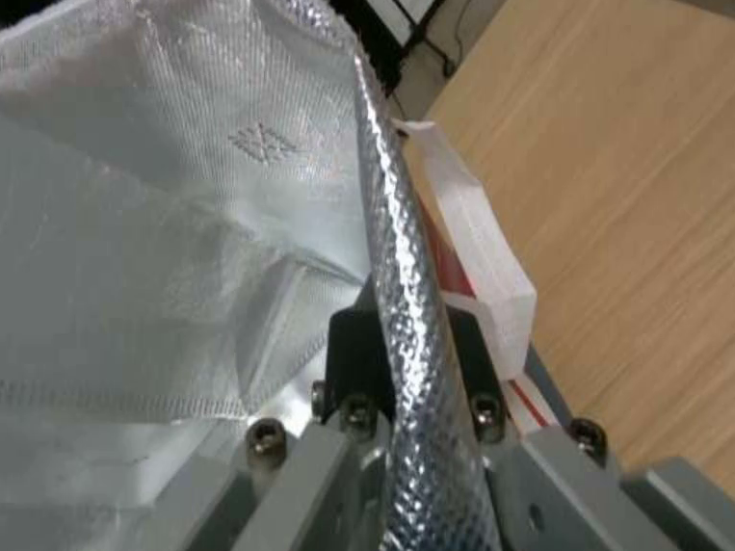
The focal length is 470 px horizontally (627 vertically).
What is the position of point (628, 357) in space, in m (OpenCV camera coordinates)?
(0.178, 0.043, 0.319)

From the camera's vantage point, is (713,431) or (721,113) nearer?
(713,431)

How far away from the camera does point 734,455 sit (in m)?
0.26

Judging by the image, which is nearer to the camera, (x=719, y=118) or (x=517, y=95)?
(x=719, y=118)

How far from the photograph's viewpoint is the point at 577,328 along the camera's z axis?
358 millimetres

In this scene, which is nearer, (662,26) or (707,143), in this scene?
(707,143)

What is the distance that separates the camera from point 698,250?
0.31 metres

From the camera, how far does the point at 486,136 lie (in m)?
0.55

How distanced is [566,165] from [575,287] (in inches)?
4.08

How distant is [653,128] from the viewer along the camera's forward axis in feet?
1.23

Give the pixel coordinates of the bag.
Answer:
(162, 223)

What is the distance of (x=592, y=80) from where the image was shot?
1.476ft

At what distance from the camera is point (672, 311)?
1.012 ft

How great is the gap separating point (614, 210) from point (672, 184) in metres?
0.04

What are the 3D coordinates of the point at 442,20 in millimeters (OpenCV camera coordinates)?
(406, -1035, 2545)

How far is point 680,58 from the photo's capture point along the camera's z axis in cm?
38.2

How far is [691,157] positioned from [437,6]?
254.2 centimetres

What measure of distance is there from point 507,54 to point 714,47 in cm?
24.8
